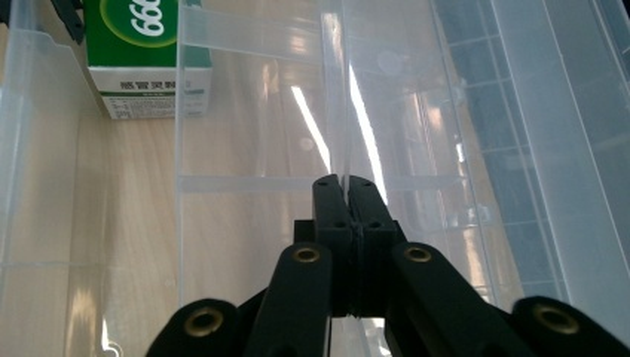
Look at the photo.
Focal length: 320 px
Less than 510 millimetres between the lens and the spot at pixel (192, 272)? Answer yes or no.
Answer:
yes
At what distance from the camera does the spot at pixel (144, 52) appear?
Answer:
22.1 centimetres
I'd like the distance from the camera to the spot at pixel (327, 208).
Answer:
9.2 centimetres
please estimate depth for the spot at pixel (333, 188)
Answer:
11.3 centimetres
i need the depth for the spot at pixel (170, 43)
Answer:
22.6 centimetres
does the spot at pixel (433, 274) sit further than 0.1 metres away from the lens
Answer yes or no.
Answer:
no
